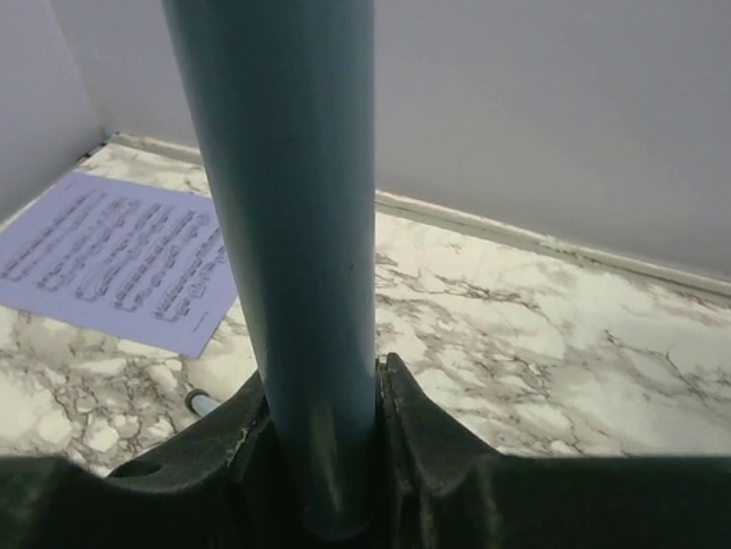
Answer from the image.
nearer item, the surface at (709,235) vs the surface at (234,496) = The surface at (234,496).
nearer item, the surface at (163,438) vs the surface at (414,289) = The surface at (163,438).
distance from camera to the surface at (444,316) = 0.507 metres.
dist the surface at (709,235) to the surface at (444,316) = 0.266 metres.
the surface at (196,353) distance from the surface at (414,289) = 0.211 metres.
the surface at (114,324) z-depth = 0.503 metres.
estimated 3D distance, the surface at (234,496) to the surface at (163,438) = 0.388 metres.
